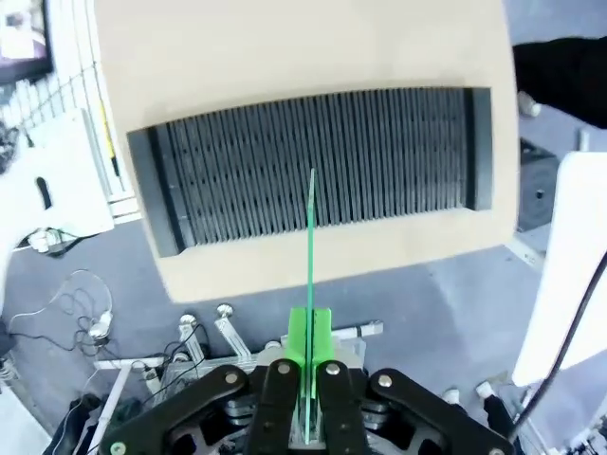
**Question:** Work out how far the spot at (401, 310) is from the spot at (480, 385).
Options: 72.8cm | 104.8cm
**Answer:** 104.8cm

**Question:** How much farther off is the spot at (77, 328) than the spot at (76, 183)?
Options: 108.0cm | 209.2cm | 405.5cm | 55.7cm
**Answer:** 108.0cm

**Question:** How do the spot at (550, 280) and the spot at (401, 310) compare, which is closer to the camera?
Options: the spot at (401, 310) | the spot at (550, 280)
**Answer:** the spot at (550, 280)

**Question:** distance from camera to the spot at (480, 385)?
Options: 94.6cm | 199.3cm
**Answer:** 199.3cm

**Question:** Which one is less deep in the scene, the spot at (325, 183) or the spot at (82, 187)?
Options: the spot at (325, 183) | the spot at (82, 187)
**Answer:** the spot at (325, 183)

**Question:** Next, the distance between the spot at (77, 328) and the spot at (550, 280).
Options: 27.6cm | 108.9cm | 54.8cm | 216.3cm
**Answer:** 216.3cm

